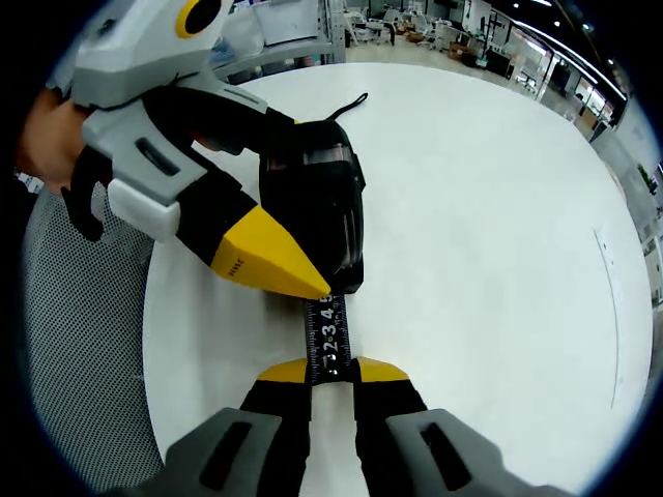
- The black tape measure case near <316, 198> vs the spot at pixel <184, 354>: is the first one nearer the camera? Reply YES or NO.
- YES
